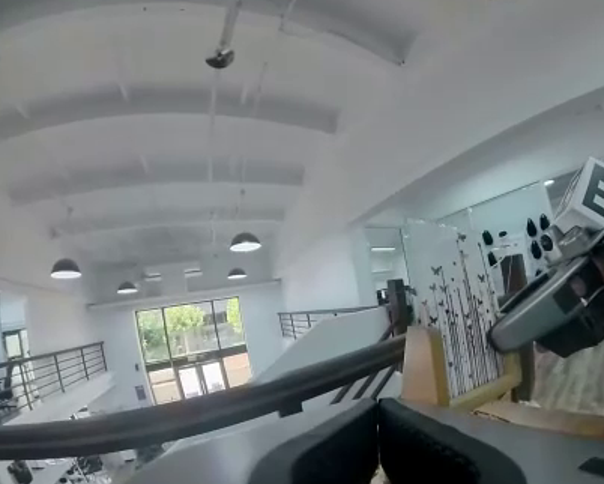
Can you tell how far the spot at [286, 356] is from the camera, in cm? Close to 191.5 centimetres.
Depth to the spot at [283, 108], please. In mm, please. About 3147 millimetres from the camera.
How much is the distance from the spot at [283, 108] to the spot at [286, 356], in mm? About 3115 millimetres, straight-line.
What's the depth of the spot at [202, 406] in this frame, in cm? Close to 43.0 centimetres.
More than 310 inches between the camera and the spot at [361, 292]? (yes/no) no
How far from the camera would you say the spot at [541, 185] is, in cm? Maybe 199.5 centimetres.
